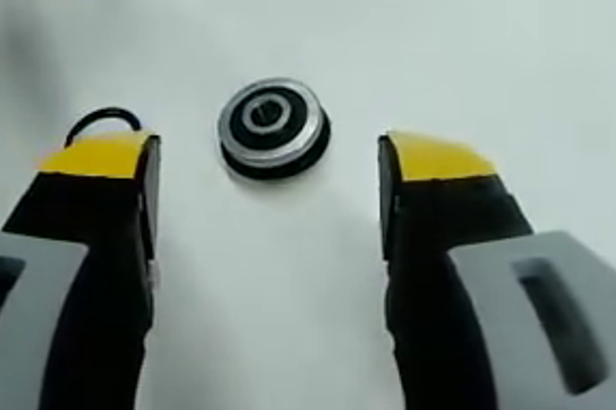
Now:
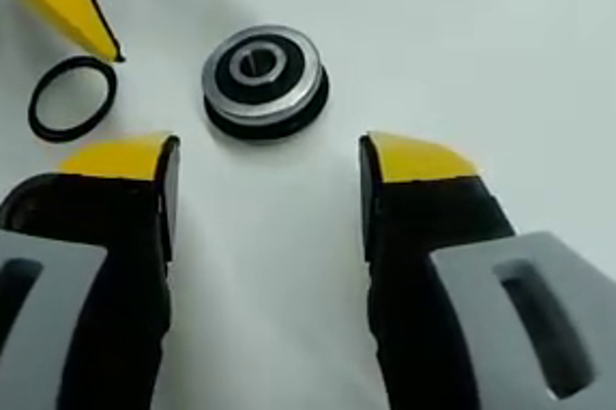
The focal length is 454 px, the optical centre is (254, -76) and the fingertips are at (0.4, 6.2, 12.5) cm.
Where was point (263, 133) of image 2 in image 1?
[274, 173]
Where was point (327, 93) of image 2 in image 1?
[328, 135]
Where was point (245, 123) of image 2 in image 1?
[257, 165]
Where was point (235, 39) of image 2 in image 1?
[246, 92]
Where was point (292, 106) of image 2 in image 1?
[298, 149]
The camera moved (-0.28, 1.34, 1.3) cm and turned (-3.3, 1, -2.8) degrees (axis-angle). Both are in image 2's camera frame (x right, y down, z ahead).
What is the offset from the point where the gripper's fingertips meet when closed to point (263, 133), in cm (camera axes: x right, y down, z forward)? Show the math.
In image 1: (274, 173)
Lens distortion: too large to triangulate
Depth by eye: about 13.7 cm
Right of the camera: about 0.3 cm
Down from the camera: about 6.8 cm
From the fingertips = (right, down, depth) - fingertips = (0.3, 6.8, 13.7) - (0.4, 6.2, 12.5) = (-0.1, 0.6, 1.2) cm
Between the fingers? maybe
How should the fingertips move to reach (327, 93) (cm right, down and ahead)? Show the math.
In image 1: (328, 135)
Lens distortion: too large to triangulate
Depth by eye: about 14.9 cm
Right of the camera: about 2.5 cm
Down from the camera: about 5.9 cm
From the fingertips = (right, down, depth) - fingertips = (2.5, 5.9, 14.9) - (0.4, 6.2, 12.5) = (2.1, -0.3, 2.4) cm
Between the fingers? no
